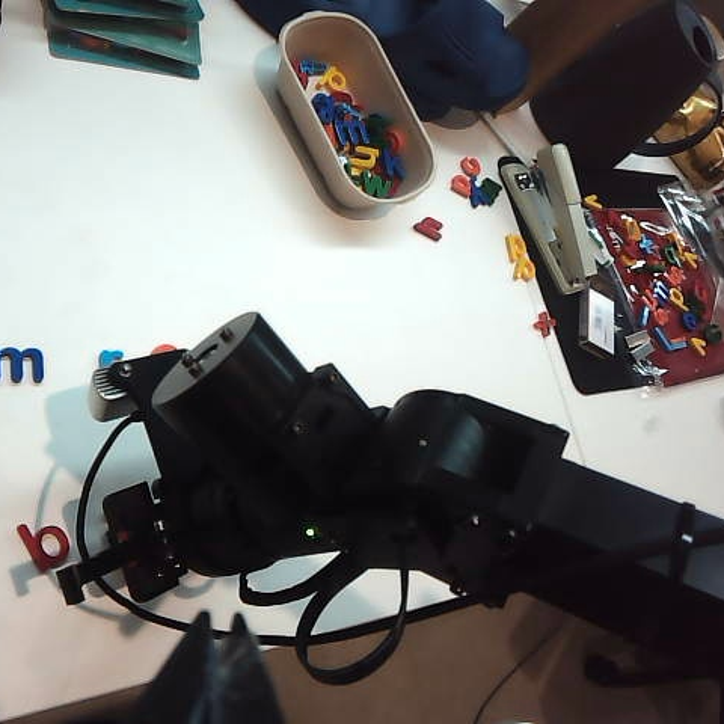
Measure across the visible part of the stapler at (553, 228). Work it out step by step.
Actual span ≈ 14.6 cm
Endpoints: (535, 167), (573, 292)
Span in pixels = sqrt((573 - 535)^2 + (292 - 167)^2) = 131 px
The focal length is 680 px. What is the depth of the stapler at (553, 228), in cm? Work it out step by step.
Distance from the camera = focal length * actual span / span in pixels = 680 * 14.6 / 131 = 75.8 cm
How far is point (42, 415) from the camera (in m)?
0.46
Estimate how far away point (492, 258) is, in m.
0.72
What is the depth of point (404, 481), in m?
0.24
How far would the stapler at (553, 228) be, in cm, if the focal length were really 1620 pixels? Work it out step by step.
Distance from the camera = focal length * actual span / span in pixels = 1620 * 14.6 / 131 = 180.5 cm
